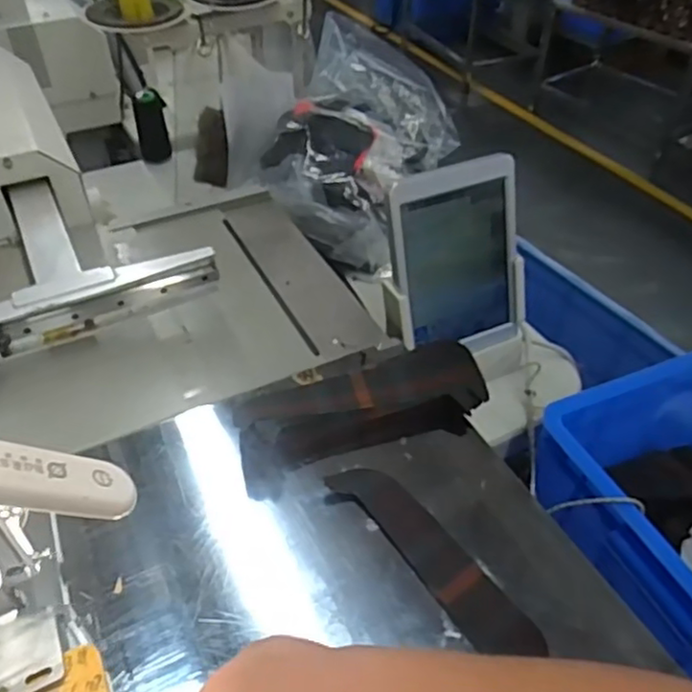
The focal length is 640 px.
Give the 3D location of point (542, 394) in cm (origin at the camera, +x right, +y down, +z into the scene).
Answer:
(21.9, 5.4, 71.3)

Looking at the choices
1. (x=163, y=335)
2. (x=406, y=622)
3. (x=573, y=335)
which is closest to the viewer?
(x=406, y=622)

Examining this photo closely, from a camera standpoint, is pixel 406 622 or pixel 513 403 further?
pixel 513 403

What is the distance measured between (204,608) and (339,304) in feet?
1.125

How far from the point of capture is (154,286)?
1.930 ft

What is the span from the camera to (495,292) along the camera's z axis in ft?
2.339

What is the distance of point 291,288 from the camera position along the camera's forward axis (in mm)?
687

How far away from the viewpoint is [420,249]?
64.6 cm

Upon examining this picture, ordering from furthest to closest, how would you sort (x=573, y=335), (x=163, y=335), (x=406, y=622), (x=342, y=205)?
(x=573, y=335), (x=342, y=205), (x=163, y=335), (x=406, y=622)

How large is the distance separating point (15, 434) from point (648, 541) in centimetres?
54.9

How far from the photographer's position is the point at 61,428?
55.8 centimetres

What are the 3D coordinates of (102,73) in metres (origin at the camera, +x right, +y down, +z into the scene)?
(-0.399, -0.446, 1.044)

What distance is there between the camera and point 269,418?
48.0cm

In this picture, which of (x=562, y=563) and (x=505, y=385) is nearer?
(x=562, y=563)

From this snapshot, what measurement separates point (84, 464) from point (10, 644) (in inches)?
7.90

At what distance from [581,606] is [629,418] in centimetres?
34.8

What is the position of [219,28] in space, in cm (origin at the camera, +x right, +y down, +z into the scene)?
(-16.2, -40.5, 81.4)

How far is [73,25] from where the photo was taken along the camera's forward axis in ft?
3.217

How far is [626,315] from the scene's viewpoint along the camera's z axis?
1.295 metres

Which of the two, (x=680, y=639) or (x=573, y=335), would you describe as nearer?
(x=680, y=639)

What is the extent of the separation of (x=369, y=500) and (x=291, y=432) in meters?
0.078

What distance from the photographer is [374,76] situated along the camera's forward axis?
93.9cm

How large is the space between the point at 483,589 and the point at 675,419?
1.594 feet
